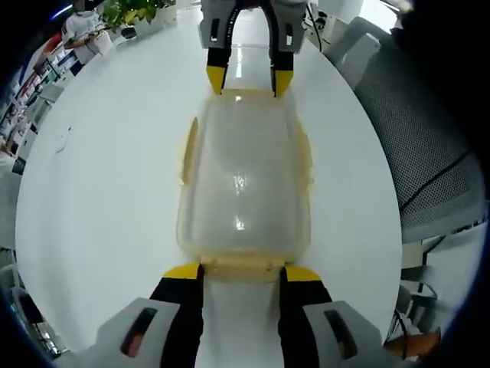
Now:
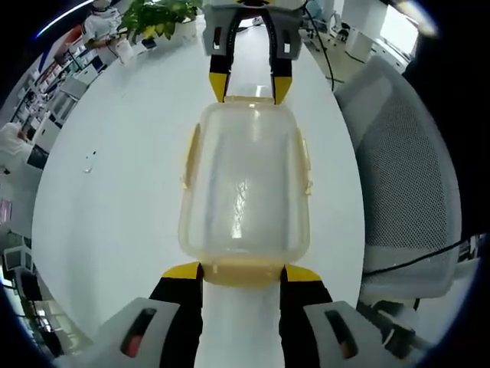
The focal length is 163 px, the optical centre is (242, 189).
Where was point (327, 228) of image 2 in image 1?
[356, 161]
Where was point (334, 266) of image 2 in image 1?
[375, 207]
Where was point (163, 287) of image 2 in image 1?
on the gripper
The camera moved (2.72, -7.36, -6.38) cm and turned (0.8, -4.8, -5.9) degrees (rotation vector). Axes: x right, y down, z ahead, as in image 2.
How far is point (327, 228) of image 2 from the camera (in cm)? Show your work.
In image 1: (356, 161)
Lens distortion: too large to triangulate
Depth by eye ≈ 20.8 cm
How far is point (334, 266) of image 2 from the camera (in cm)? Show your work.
In image 1: (375, 207)
Lens distortion: too large to triangulate
Depth by eye ≈ 19.0 cm
